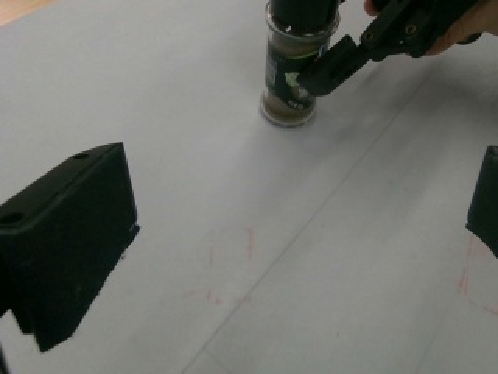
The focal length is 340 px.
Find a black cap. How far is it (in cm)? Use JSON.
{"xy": [302, 19], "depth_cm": 17.2}
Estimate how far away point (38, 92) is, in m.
0.243
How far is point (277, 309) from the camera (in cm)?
18.1
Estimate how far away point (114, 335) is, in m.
0.168
